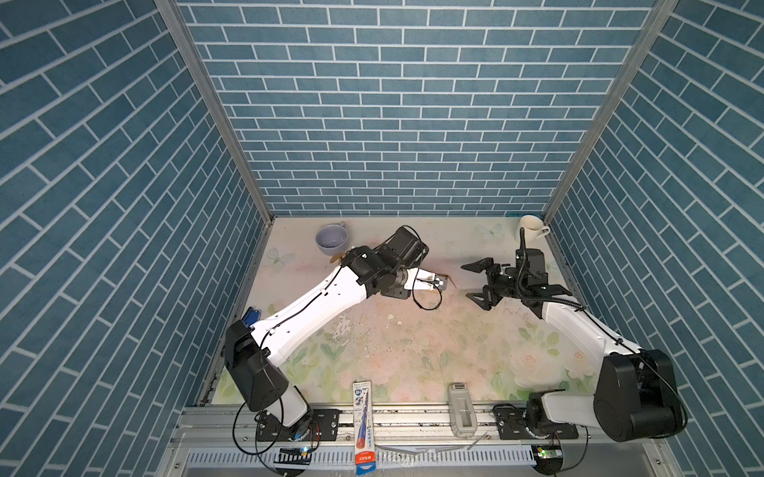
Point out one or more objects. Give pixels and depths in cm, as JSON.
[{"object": "aluminium front rail frame", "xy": [414, 440], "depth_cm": 73.6}, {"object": "grey white remote device", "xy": [463, 421], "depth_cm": 71.9}]
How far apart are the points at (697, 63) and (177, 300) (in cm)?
134.8
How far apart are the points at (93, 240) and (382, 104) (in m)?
0.77
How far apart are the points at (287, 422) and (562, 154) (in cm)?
116.8
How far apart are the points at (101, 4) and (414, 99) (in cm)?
70.8
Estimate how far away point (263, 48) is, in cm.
79.4
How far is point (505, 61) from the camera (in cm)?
81.9
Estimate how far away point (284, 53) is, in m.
0.81
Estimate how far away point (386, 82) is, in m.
0.86
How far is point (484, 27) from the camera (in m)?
0.76
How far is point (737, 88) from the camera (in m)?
0.57
